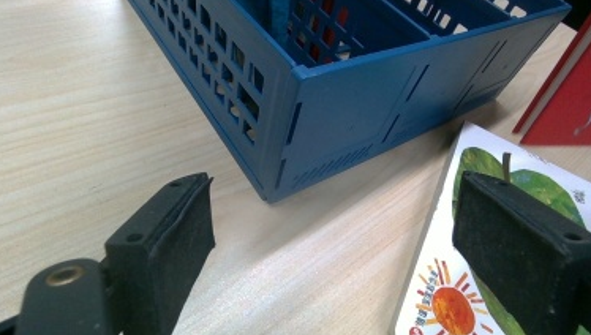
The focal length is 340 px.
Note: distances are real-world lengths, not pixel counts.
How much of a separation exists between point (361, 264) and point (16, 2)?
312 mm

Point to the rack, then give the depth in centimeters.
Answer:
(361,68), 14.5 centimeters

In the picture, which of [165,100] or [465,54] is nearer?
[465,54]

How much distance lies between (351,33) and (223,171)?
11.5 cm

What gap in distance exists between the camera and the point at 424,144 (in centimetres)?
25.6

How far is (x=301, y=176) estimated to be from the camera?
192 mm

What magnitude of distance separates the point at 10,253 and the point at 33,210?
0.073 ft

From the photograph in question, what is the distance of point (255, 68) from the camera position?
0.159 metres

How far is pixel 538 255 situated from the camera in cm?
6.2

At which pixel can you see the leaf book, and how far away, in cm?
[470,305], 17.0 cm

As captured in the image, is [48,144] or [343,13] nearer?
[48,144]

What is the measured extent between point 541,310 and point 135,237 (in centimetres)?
7.9

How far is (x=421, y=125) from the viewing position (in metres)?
0.246

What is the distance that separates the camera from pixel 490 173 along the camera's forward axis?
23.0cm

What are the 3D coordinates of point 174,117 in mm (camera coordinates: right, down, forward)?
(-78, -32, 223)

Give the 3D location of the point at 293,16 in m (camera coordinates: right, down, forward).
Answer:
(-0.002, -0.112, 0.255)

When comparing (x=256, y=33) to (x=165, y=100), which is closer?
(x=256, y=33)

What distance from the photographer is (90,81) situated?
8.97 inches

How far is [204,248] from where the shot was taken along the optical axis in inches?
3.49
